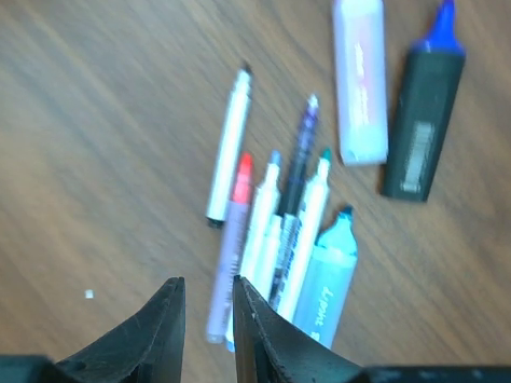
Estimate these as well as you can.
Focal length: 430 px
Robot, is the slim white pen at (265, 202) under 7 inches from your finger tips? -> Yes.
In the approach direction, what's the distance between the fingertips and the blue cap at (441, 39)? Round it. Reply in plain English. -> Approximately 5 inches.
How deep is the pink marker at (357, 8) relative to the fingertips, in the gripper's pointing direction? Round it. Reply in plain English. -> The pink marker at (357, 8) is 5 inches ahead.
